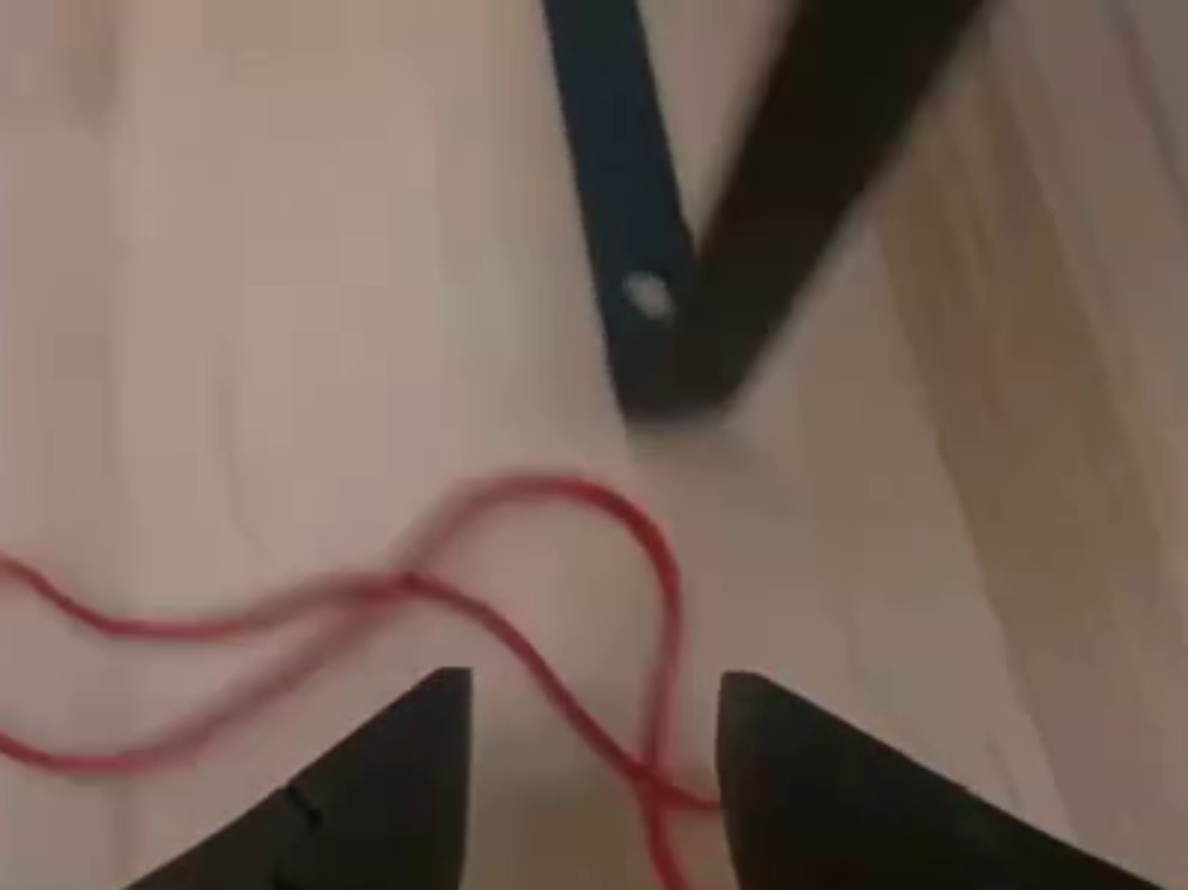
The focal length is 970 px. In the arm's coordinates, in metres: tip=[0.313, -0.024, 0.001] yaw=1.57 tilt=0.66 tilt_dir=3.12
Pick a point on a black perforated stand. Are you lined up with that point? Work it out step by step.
Black perforated stand: pixel (725, 206)
Going straight down, the gripper lands at: (603, 719)
Offset right in the image ≈ 0.007 m
Offset up in the image ≈ 0.038 m
Image right, in the arm's axes = (cos(yaw), sin(yaw)) = (cos(1.57), sin(1.57)) = (0.001, 1.000)
Image up, in the arm's axes = (-sin(yaw), cos(yaw)) = (-1.000, 0.001)
Move = offset right × image right + offset up × image up = 0.007 × (0.001, 1.000) + 0.038 × (-1.000, 0.001) = (-0.038, 0.007) m
New position = tip + move = (0.313, -0.024) + (-0.038, 0.007) = (0.275, -0.017) m
Length of the move = √((-0.038)² + 0.007²) = 0.039 m
Lined up (within 0.02 m)? 0.039 ≥ 0.02, so no
